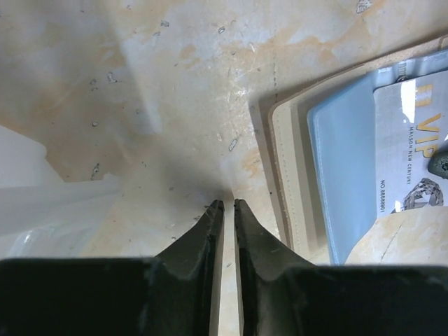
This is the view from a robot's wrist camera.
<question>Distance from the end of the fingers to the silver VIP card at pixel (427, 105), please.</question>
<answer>~12.1 cm.</answer>
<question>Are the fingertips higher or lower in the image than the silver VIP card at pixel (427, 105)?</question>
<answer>Lower.</answer>
